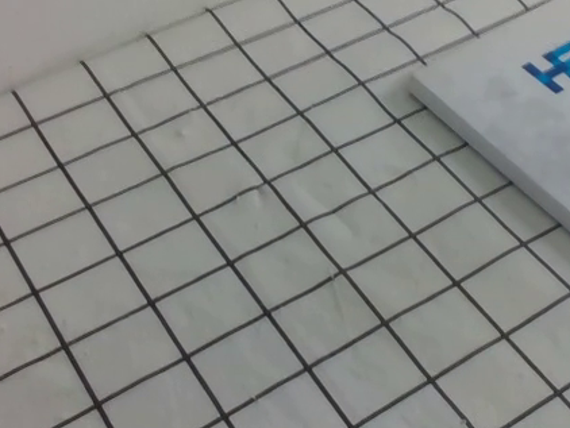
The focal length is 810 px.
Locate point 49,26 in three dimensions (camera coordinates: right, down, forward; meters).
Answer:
(-0.148, -0.118, 0.537)

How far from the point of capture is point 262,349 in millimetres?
425

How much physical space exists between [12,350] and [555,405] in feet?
0.915

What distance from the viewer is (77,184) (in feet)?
1.645

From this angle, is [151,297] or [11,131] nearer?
[151,297]

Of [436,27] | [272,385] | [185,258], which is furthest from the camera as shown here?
[436,27]

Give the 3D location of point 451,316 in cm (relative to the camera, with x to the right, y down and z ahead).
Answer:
(9.0, 5.5, 43.3)

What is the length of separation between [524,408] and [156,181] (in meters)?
0.252

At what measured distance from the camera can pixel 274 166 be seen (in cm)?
50.6

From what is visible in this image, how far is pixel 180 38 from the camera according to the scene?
1.918 feet

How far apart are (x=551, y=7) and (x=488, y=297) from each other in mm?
245

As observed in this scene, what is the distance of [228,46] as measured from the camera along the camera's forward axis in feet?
1.895

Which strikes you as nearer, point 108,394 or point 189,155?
point 108,394

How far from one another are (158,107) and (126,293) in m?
0.145

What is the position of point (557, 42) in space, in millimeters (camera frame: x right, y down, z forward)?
(182, -115, 550)

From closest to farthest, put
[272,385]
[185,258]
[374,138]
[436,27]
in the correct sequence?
[272,385] < [185,258] < [374,138] < [436,27]

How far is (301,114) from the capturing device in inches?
21.05

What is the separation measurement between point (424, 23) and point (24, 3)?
10.49 inches

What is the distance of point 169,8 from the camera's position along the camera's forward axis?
586 millimetres

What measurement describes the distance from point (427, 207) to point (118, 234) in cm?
18.1

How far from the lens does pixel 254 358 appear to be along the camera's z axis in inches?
16.60

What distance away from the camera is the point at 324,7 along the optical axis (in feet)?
1.977
